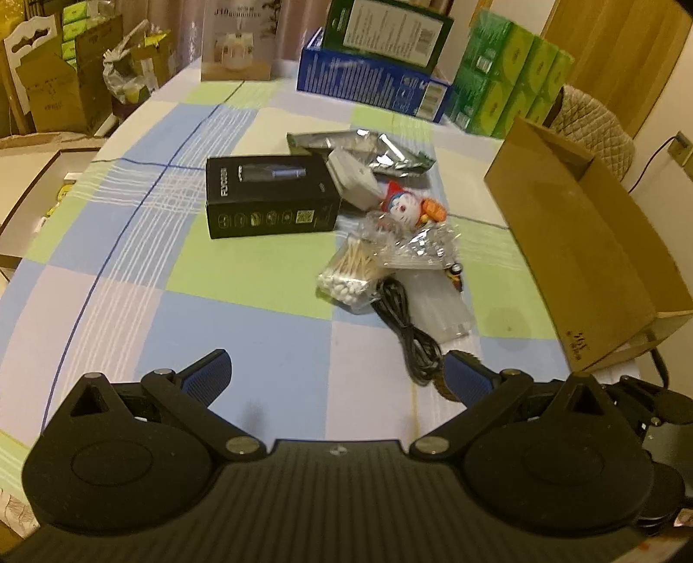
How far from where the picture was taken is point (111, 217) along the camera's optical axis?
278 mm

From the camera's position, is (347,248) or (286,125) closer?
(347,248)

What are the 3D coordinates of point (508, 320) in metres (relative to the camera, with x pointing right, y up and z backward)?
(0.181, -0.049, -0.308)

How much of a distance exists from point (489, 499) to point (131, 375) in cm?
24.2

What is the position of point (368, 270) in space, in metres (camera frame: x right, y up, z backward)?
(0.026, 0.004, -0.274)

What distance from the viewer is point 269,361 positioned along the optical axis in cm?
23.4

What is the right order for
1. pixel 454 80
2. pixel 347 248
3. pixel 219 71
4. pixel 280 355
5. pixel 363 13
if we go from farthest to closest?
pixel 454 80 > pixel 219 71 > pixel 363 13 > pixel 347 248 > pixel 280 355

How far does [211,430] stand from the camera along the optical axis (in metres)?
0.06

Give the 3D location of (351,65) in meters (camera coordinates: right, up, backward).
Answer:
(0.022, 0.358, -0.471)

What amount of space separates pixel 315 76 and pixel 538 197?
41.1 cm

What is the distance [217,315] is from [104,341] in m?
0.10

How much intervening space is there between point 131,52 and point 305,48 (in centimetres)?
76.3

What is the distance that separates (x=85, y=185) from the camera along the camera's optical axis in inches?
11.59

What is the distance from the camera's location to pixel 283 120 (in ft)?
1.44

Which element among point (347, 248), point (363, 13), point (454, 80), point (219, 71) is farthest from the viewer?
point (454, 80)

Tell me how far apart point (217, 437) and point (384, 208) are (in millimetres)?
299

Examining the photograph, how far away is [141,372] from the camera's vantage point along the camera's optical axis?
20.2cm

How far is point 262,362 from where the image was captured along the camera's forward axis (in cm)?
23.2

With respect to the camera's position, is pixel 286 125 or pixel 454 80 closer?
pixel 286 125

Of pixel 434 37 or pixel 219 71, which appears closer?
pixel 434 37

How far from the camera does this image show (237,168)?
29.4 cm

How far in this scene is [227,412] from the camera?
8.02 inches

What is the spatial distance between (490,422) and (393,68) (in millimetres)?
564
